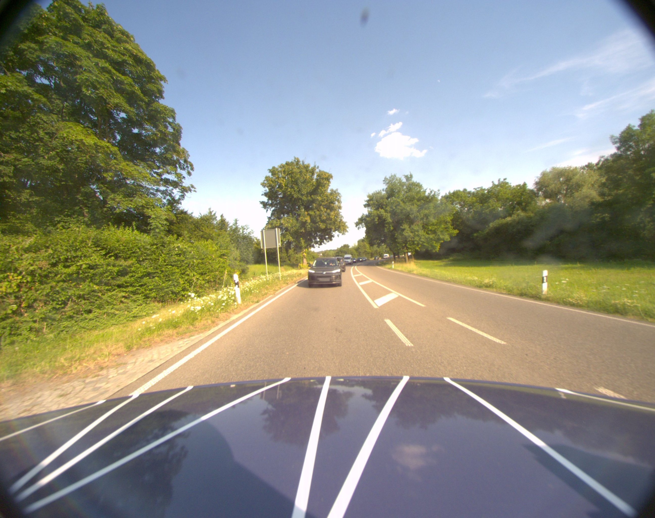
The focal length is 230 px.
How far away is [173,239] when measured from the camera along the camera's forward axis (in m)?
9.70

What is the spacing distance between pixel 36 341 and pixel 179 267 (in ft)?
14.8

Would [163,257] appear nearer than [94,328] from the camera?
No

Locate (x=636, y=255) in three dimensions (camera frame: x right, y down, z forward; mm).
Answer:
(34183, -636, 25570)

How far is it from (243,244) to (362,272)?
42.7ft

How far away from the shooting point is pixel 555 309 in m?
7.09

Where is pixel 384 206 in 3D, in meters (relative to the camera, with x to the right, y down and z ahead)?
(10.16, -10.00, 41.72)

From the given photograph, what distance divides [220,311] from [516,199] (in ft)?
219

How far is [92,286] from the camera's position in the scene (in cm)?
598

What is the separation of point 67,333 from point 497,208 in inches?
2558

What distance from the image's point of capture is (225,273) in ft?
42.5

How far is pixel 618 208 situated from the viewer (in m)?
24.9

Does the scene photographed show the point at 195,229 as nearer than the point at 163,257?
No

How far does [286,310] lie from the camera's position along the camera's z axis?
7.62 m

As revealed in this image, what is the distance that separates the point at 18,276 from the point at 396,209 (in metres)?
35.1

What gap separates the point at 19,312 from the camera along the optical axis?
507cm

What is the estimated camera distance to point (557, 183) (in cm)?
4392

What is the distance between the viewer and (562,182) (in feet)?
146

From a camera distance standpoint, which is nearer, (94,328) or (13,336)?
(13,336)

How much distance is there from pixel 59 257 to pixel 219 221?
15.4 metres

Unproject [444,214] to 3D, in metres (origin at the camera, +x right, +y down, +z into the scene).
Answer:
(19.03, -7.79, 37.90)

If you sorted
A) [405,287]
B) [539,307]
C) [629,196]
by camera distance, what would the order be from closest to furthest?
[539,307] → [405,287] → [629,196]

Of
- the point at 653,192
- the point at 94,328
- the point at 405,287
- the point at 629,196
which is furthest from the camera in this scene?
the point at 629,196
